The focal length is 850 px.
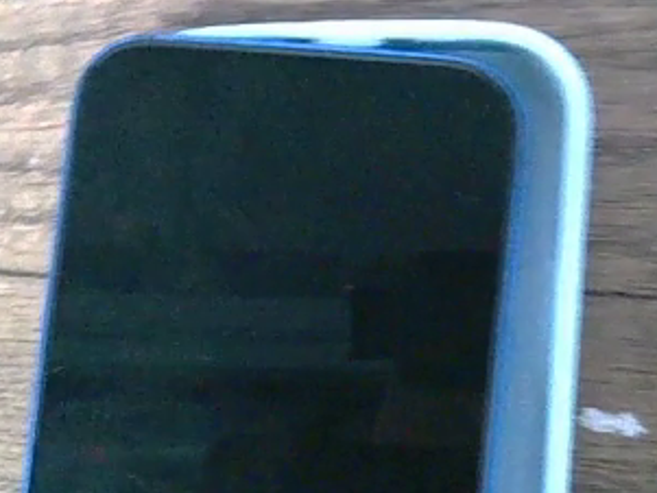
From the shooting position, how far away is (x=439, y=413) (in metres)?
0.122

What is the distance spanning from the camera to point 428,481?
0.122 metres

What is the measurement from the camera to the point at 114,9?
15.7 centimetres

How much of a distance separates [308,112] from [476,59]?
26mm

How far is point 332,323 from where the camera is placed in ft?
0.414

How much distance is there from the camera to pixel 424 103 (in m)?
0.126

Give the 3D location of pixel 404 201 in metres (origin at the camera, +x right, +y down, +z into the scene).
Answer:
(0.011, -0.007, 0.126)

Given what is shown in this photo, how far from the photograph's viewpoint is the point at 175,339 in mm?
130

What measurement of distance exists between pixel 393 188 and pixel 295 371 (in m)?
0.031

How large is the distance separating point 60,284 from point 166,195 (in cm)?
2.2

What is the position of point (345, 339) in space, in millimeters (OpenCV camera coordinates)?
(3, 14, 126)

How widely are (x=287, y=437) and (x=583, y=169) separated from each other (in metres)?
0.058

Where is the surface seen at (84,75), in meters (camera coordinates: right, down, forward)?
(-0.039, -0.027, 0.136)

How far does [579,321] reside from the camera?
0.132 meters

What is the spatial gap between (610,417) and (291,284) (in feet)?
0.174

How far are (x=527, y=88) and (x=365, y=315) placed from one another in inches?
1.60

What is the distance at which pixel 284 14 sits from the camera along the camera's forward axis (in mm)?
148

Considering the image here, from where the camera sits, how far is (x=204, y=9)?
152 mm
